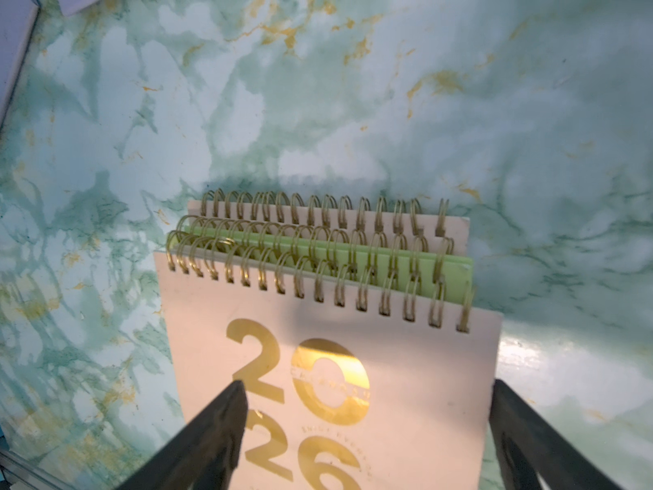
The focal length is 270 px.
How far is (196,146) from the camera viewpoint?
0.169m

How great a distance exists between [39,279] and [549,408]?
0.412 m

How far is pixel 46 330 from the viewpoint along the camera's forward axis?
0.315 metres

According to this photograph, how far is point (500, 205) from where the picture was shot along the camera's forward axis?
0.338ft

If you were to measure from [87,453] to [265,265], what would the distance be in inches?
15.38

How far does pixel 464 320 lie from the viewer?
81 mm

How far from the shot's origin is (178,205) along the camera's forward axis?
0.188 meters

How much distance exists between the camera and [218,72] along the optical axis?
0.497ft

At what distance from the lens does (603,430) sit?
0.102 meters

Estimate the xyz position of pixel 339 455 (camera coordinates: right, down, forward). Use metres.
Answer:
(0.006, 0.084, 0.119)

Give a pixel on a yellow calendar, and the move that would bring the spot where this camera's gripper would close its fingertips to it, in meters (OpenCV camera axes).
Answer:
(376, 260), offset (0.007, -0.043, 0.007)

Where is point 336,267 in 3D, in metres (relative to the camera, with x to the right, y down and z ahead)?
(0.005, 0.008, 0.108)

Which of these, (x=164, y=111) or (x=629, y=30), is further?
(x=164, y=111)

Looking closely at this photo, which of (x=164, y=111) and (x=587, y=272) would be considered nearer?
(x=587, y=272)

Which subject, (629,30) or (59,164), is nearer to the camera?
(629,30)

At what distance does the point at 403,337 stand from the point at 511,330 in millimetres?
57

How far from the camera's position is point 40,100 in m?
0.228

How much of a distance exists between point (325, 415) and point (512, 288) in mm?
93
